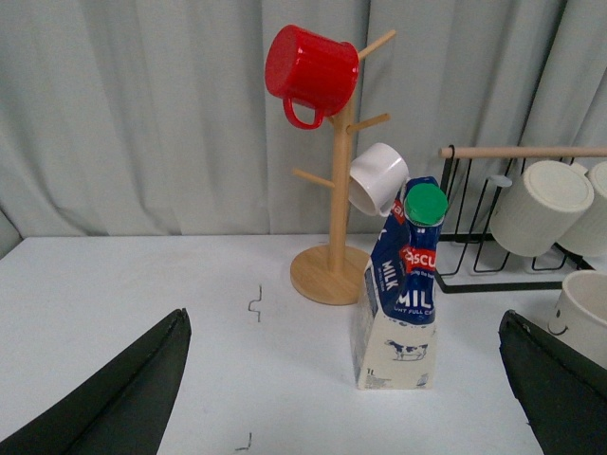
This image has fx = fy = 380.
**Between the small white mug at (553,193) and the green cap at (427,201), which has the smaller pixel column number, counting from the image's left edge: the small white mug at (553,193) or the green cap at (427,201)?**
the green cap

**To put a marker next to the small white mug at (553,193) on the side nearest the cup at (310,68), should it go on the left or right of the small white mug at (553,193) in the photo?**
left

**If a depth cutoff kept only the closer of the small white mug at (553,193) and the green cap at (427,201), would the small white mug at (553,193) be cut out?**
yes

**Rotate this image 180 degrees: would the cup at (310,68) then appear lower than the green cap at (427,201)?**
yes

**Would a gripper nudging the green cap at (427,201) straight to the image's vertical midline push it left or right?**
left

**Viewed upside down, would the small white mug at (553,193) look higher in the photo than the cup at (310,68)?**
yes

